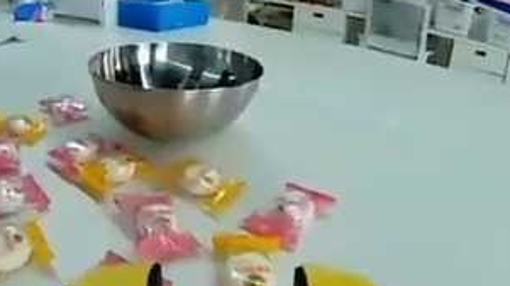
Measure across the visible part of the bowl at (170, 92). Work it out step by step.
Physical size ≈ 16.3 cm
Opposite edges: (95, 92), (255, 92)
Apparent size = 255 − 95 = 160 px
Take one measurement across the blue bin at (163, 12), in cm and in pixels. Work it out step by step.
Physical size ≈ 31.1 cm
Opposite edges: (117, 13), (209, 13)
Apparent size = 209 − 117 = 92 px
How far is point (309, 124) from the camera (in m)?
0.49
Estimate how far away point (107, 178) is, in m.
0.31
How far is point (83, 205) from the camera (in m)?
0.29
